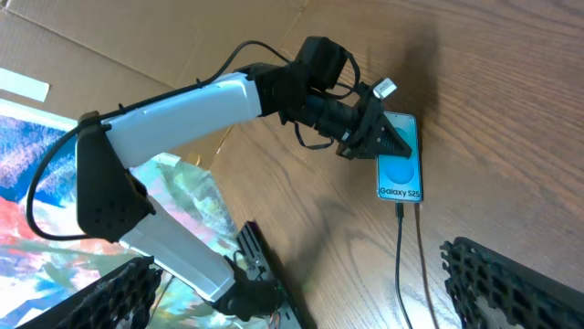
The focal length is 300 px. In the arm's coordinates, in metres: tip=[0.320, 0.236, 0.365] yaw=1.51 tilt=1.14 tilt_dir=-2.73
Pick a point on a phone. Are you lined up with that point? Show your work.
Phone: at (398, 168)
Spot straight below the gripper: (525, 314)
Gap right in the picture ≈ -0.092 m
Gap up in the picture ≈ 0.201 m
Picture right, in the arm's axes = (cos(yaw), sin(yaw)) = (cos(1.51), sin(1.51)) = (0.061, 0.998)
Picture up, in the arm's axes = (-sin(yaw), cos(yaw)) = (-0.998, 0.061)
Move = gap right × picture right + gap up × picture up = -0.092 × (0.061, 0.998) + 0.201 × (-0.998, 0.061) = (-0.206, -0.080) m
Goal = tip + move = (0.320, 0.236) + (-0.206, -0.080) = (0.114, 0.156) m
Length of the move = √((-0.206)² + (-0.080)²) = 0.221 m
Lined up (within 0.02 m)? 0.221 ≥ 0.02, so no
